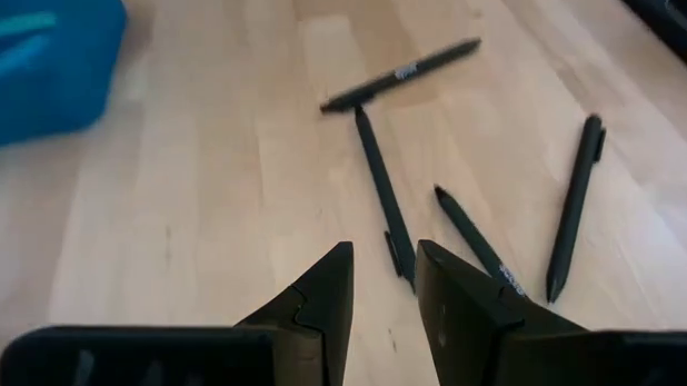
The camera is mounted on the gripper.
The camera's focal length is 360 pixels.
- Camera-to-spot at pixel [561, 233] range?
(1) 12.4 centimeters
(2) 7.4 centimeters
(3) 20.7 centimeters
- 3
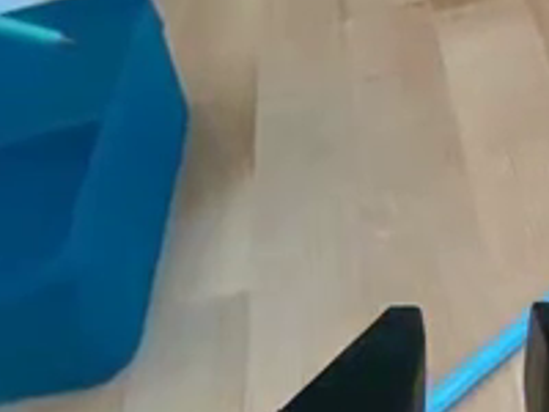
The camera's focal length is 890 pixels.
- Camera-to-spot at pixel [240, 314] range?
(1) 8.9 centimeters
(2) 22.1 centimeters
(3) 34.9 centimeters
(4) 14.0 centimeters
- 3
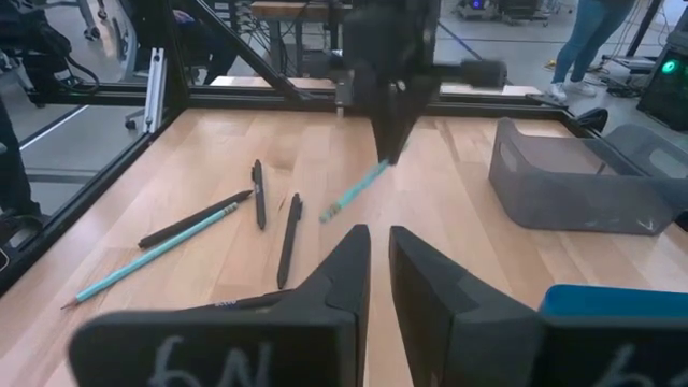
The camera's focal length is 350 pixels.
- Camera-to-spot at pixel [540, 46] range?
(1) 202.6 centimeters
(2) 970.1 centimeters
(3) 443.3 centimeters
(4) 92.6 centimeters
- 3
